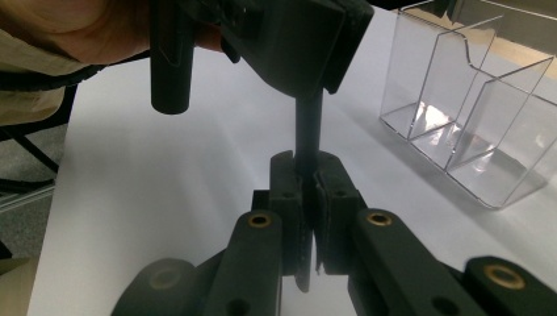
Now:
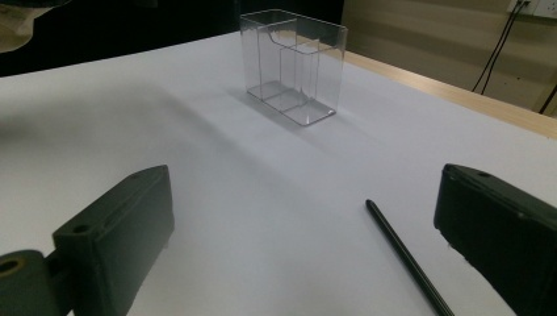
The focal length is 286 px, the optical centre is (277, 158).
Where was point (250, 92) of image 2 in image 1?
[384, 121]
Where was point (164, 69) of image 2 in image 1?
hidden
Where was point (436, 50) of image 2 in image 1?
out of view
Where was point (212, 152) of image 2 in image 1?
hidden
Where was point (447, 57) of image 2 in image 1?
out of view
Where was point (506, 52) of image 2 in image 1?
out of view
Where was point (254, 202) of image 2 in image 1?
out of view
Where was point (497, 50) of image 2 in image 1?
out of view
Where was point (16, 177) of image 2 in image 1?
[83, 241]
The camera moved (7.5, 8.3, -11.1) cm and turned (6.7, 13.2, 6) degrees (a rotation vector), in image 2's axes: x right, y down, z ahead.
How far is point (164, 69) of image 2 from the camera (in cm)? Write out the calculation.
Same point in image 1: hidden, so can't triangulate
Estimated depth ≈ 48.5 cm
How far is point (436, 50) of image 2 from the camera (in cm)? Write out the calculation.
Same point in image 1: out of view, so can't triangulate
Estimated depth ≈ 128.4 cm
